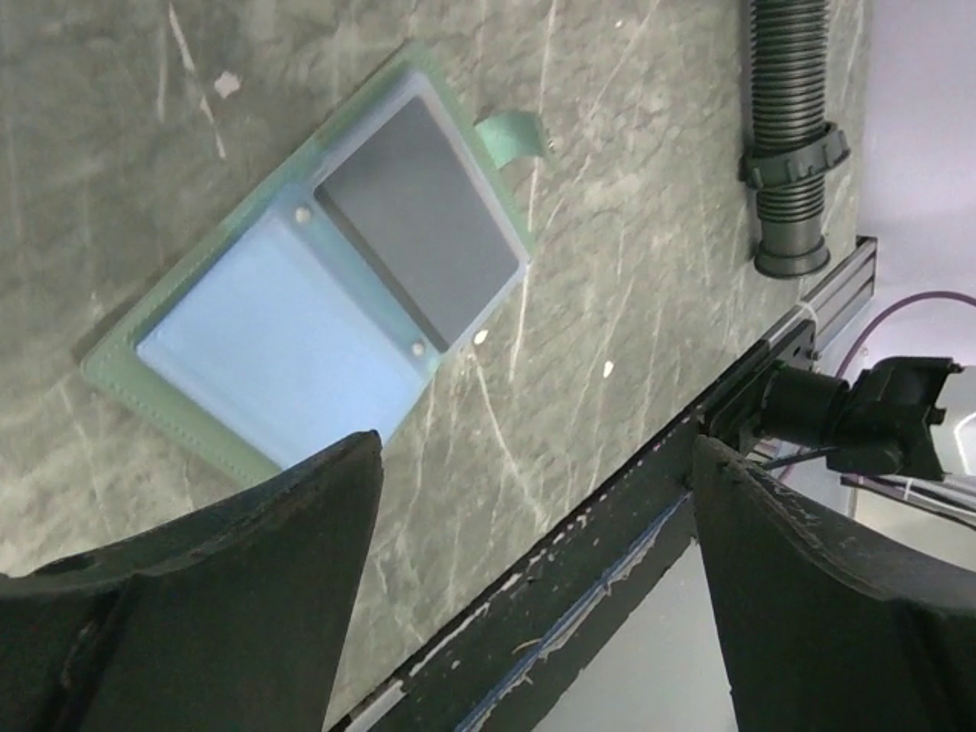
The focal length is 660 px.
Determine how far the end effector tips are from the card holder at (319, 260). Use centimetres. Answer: 11.8 centimetres
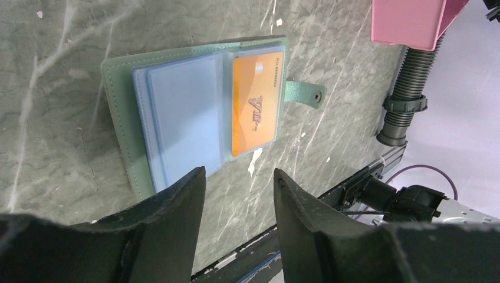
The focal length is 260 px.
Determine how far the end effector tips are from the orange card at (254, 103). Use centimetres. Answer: 8.5 centimetres
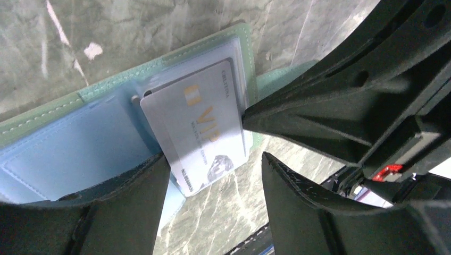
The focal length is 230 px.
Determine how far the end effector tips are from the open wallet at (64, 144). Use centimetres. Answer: 8.3 centimetres
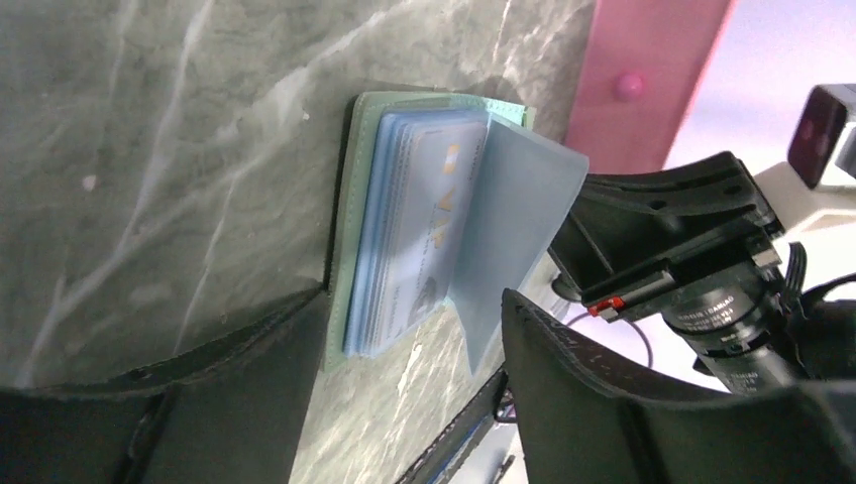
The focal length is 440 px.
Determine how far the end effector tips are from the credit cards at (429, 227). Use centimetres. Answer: 2.9 centimetres
